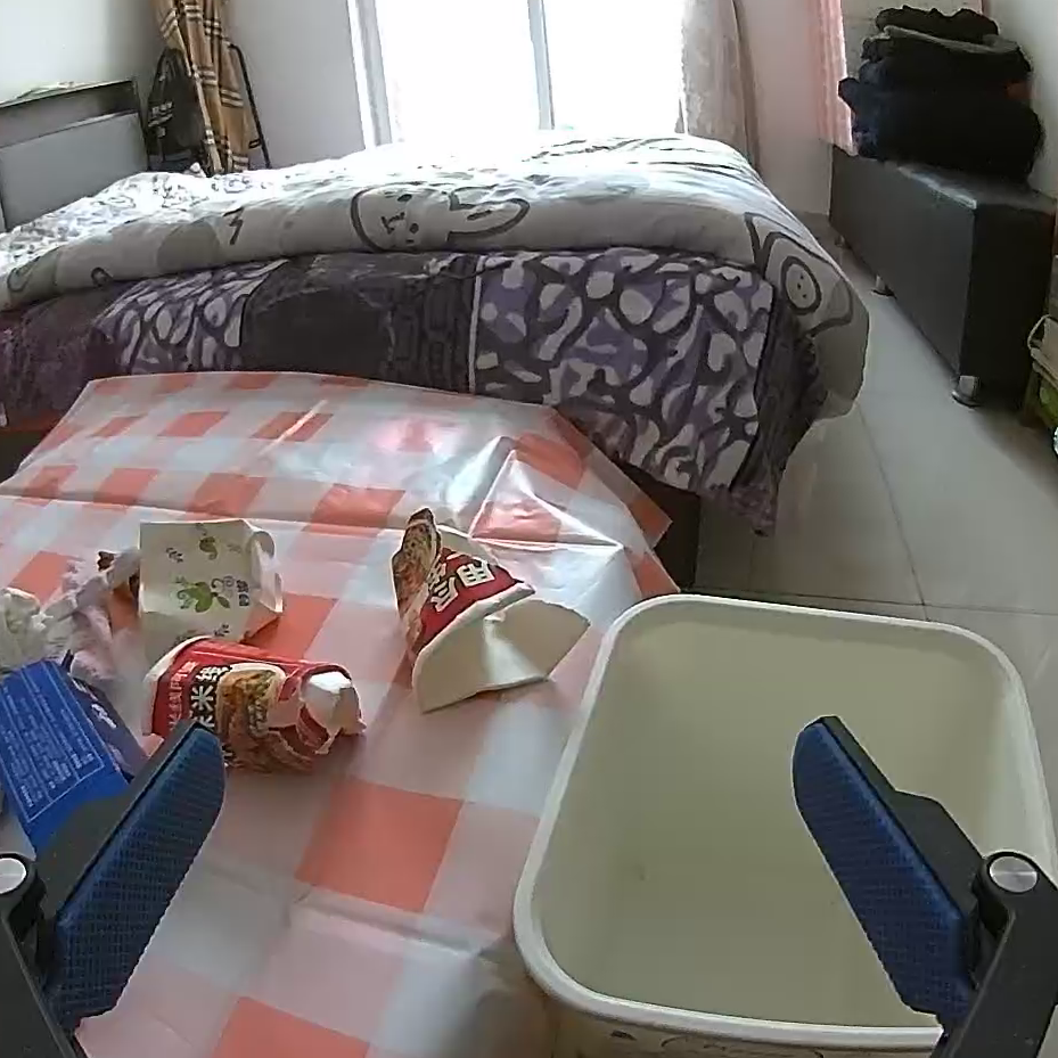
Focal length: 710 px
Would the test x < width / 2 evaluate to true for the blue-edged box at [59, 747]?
yes

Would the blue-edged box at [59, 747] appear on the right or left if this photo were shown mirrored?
right

